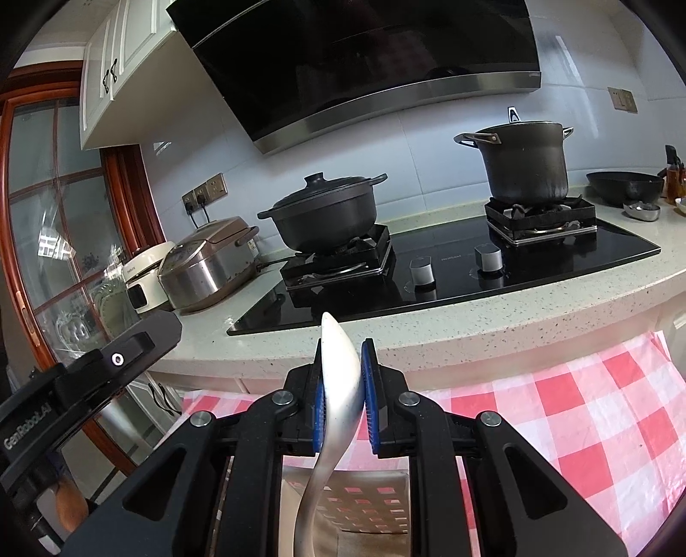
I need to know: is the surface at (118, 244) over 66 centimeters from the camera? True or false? true
